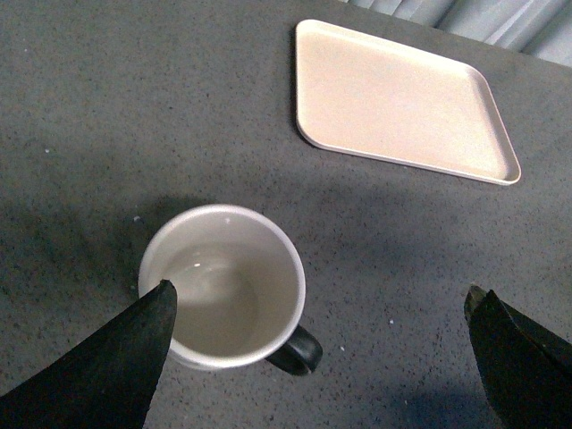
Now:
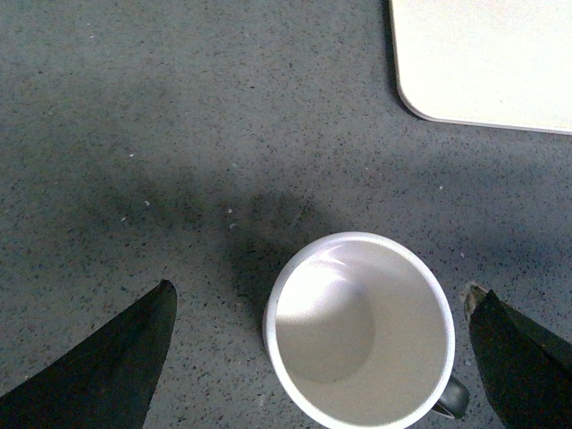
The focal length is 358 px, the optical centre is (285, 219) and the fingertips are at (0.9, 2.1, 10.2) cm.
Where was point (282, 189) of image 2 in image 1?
[188, 191]
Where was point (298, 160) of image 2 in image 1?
[205, 169]
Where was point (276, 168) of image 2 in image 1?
[184, 174]
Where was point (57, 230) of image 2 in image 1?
out of view
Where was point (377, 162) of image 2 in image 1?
[275, 177]
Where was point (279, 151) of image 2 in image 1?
[188, 161]
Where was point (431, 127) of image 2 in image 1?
[323, 154]
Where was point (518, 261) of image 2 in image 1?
[390, 265]
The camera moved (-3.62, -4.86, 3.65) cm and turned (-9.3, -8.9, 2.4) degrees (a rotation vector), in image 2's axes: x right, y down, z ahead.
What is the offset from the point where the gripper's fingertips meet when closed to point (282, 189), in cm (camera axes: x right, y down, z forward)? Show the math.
In image 1: (188, 191)
Lens distortion: small
Corrected for the turn = (188, 191) rotated by (9.3, 8.9, -2.4) degrees = (242, 136)
Disparity in y = 136 − 189 = -53 px
Pixels from centre = 136 − 219 = -83 px
Depth = (focal length × move down − pixels from centre × move ahead) ÷ disparity = (358 × (-4.86) − (-83) × 3.65) ÷ (-53) = (-1739.88 − (-302.95)) ÷ (-53) = -1436.93 ÷ (-53) = 27.1 cm
Right of the camera = (x − centre x) × depth ÷ focal length = (282 − 285) × 27.1 ÷ 358 = -0.2 cm
Down from the camera = (y − centre y) × depth ÷ focal length = (189 − 219) × 27.1 ÷ 358 = -2.3 cm
From the fingertips = (right, down, depth) − fingertips = (-0.2, -2.3, 27.1) − (0.9, 2.1, 10.2) = (-1.1, -4.4, 16.9) cm
Between the fingers? no
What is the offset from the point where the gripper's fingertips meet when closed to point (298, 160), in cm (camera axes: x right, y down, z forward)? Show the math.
In image 1: (205, 169)
Lens distortion: small
Corrected for the turn = (205, 169) rotated by (9.3, 8.9, -2.4) degrees = (257, 112)
Disparity in y = 112 − 160 = -48 px
Pixels from centre = 112 − 219 = -107 px
Depth = (focal length × move down − pixels from centre × move ahead) ÷ disparity = (358 × (-4.86) − (-107) × 3.65) ÷ (-48) = (-1739.88 − (-390.55)) ÷ (-48) = -1349.33 ÷ (-48) = 28.1 cm
Right of the camera = (x − centre x) × depth ÷ focal length = (298 − 285) × 28.1 ÷ 358 = 1.0 cm
Down from the camera = (y − centre y) × depth ÷ focal length = (160 − 219) × 28.1 ÷ 358 = -4.6 cm
From the fingertips = (right, down, depth) − fingertips = (1.0, -4.6, 28.1) − (0.9, 2.1, 10.2) = (0.1, -6.7, 17.9) cm
Between the fingers? no
